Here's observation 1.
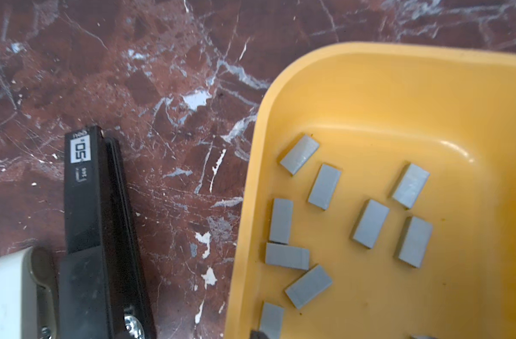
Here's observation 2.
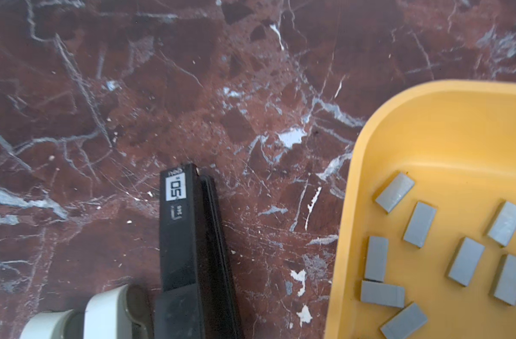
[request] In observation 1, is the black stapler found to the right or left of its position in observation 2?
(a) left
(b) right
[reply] a
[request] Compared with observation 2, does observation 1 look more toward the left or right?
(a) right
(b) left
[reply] a
